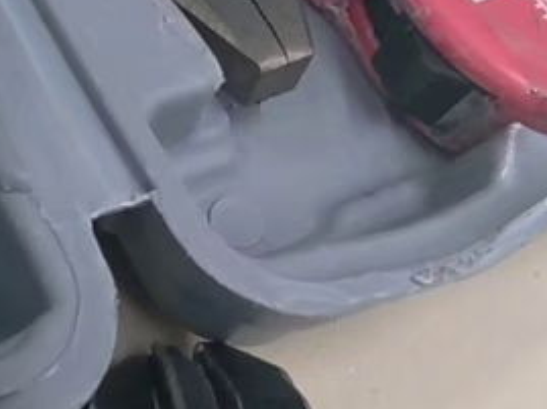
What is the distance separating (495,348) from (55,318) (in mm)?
75

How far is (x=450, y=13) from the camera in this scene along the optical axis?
12.0cm

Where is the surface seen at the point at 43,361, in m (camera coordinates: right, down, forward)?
(-0.021, 0.014, 0.069)

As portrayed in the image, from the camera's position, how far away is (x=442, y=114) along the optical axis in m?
0.124

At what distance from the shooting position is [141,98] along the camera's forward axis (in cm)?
9.7

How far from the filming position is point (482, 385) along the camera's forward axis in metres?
0.120

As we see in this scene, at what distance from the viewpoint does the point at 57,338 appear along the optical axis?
0.234 feet

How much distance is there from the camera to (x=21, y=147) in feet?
0.272

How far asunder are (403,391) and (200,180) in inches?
1.63

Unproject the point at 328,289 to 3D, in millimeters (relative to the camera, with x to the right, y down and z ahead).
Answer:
(6, 10, 91)

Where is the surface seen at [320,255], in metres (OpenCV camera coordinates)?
(0.005, 0.006, 0.097)

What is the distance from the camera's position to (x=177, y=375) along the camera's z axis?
83mm

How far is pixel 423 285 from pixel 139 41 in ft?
0.151

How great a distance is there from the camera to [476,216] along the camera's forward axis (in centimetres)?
10.9

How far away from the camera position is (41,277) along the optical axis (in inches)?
2.95

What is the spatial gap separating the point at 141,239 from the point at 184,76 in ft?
0.077
